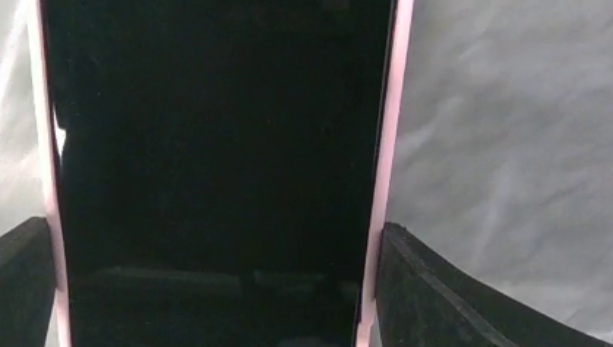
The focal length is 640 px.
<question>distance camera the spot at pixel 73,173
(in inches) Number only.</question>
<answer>5.5</answer>
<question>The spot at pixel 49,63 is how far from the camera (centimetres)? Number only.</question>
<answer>13.2</answer>
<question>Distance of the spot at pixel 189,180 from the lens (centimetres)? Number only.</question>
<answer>14.2</answer>
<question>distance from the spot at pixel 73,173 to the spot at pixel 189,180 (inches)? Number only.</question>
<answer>1.0</answer>
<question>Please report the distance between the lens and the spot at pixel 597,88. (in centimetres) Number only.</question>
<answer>14.8</answer>
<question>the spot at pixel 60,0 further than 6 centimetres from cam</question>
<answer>Yes.</answer>
